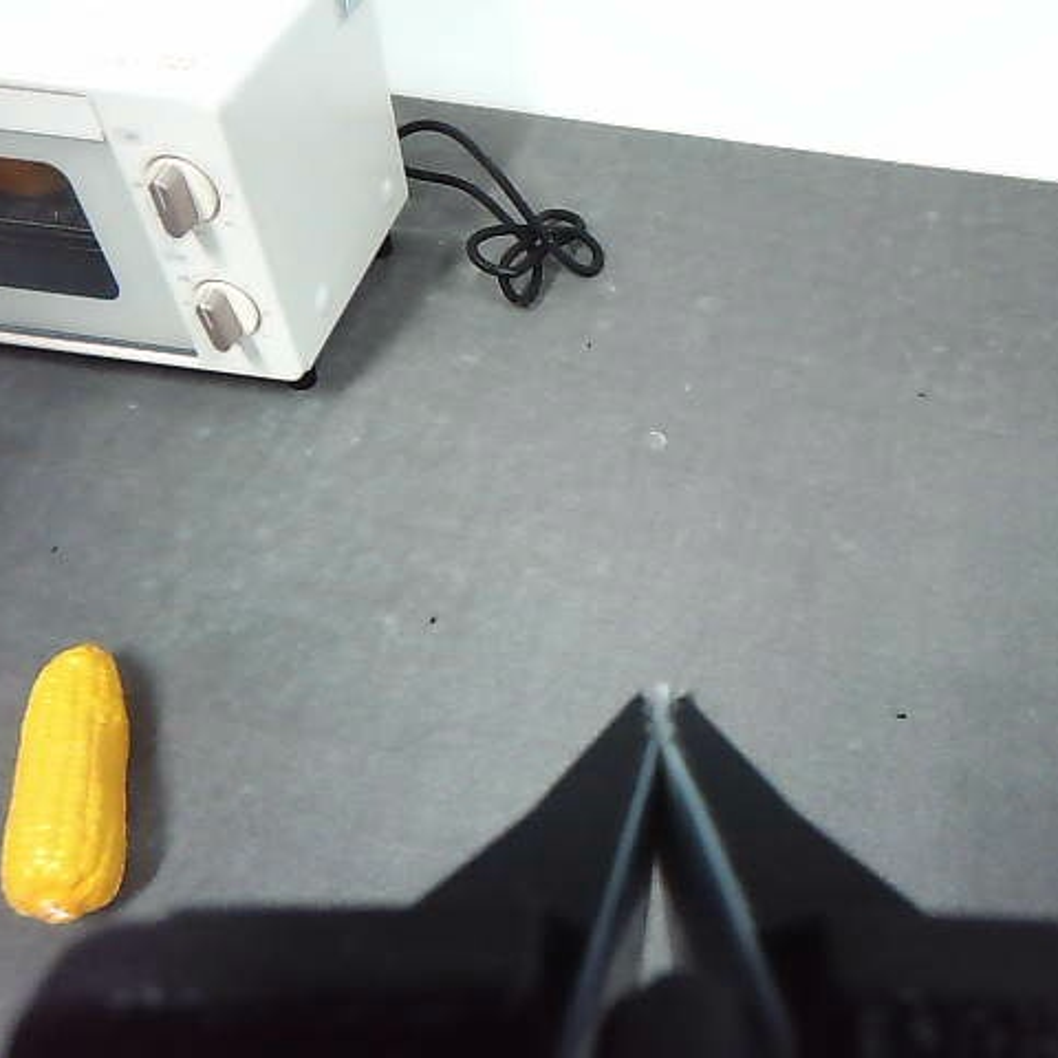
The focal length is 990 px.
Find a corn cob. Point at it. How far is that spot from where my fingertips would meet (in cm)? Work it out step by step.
Where the fingertips would meet: pixel (666, 717), depth: about 13.4 cm
Corn cob: pixel (65, 832), depth: about 40.6 cm
Ahead = object depth - fingertip depth = 40.6 - 13.4 = 27.2 cm
Right of the fingertips: about -24.5 cm
Down from the fingertips: about 9.9 cm
Straight-line distance = sqrt(ahead^2 + right^2 + down^2) = sqrt(27.2^2 + (-24.5)^2 + 9.9^2) = 37.9 cm
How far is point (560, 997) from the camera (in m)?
0.065
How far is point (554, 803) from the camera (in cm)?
9.7
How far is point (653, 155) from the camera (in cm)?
83.1
